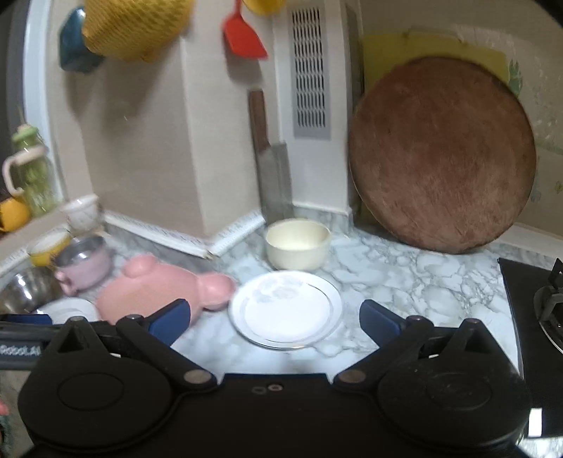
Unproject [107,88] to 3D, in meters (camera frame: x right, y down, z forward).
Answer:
(-0.346, -0.310, 0.394)

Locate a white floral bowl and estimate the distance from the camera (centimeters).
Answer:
(83, 208), 50.2 centimeters

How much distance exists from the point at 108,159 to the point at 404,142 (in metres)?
0.620

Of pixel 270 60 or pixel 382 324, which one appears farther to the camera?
pixel 270 60

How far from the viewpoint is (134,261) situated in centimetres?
45.3

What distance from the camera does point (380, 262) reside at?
457 millimetres

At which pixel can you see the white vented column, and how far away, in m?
(310,70), 0.434 m

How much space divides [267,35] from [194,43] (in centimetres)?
20.6

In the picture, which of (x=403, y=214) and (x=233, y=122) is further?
(x=403, y=214)

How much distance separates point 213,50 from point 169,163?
0.194 meters

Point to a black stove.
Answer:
[535,307]

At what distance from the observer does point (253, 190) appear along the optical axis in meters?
0.491

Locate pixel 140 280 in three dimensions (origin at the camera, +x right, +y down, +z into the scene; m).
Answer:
(-0.241, 0.075, 0.424)

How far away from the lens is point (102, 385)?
0.045m

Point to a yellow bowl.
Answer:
(48, 247)

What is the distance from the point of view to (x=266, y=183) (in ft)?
1.607

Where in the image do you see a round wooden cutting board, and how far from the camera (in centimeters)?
(443,155), 37.7 centimeters

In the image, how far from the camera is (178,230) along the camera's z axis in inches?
17.65

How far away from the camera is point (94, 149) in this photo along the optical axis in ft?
1.713

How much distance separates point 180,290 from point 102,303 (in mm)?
137

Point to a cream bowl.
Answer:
(297,243)

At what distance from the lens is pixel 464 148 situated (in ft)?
1.149
